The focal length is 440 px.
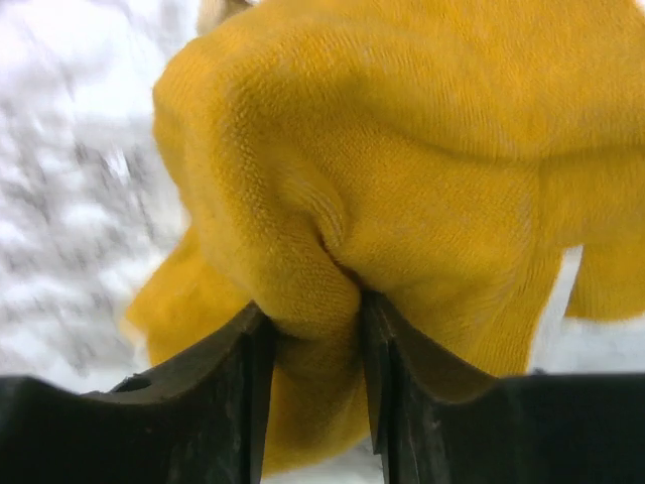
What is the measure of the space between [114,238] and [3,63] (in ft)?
0.275

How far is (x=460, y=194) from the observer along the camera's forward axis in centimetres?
12.4

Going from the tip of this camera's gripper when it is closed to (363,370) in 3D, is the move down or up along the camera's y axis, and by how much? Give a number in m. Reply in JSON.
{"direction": "down", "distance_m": 0.021}

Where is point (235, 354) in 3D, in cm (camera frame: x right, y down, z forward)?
(-1.8, 2.3, 9.0)

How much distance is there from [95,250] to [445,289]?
13.8cm

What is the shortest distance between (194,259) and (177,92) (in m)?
0.060

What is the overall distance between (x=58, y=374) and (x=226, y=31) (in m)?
0.155

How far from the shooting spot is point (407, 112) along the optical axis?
0.116 metres

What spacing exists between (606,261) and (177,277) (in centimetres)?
14.7

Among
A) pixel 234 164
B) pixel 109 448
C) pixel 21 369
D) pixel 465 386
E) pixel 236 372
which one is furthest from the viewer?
pixel 21 369

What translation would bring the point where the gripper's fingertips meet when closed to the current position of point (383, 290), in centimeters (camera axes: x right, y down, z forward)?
(1.9, -0.4, -1.5)

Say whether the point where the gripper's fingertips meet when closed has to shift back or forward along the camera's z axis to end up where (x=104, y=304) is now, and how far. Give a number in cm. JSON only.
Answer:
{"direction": "forward", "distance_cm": 3.0}

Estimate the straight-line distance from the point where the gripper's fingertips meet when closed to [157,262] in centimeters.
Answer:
7.0

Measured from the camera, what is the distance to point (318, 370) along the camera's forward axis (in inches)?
5.15

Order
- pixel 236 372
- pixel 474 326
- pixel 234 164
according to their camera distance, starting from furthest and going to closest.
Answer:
1. pixel 474 326
2. pixel 234 164
3. pixel 236 372

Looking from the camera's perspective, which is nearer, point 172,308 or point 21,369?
point 172,308

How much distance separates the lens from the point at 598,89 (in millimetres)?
118

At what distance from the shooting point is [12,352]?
0.188m

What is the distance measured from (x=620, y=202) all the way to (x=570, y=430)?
0.412 feet

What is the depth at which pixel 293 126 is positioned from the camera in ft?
0.372

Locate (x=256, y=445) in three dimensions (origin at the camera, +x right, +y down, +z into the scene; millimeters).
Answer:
(-16, 51, 110)

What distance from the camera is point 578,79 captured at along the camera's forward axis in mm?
119

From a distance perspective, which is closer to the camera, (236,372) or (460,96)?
(236,372)

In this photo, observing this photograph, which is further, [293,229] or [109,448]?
[293,229]

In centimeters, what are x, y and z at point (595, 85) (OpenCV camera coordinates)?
(7.6, -4.4, 11.8)

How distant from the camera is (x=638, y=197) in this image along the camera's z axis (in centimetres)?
12.8

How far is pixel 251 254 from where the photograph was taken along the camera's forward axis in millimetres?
112
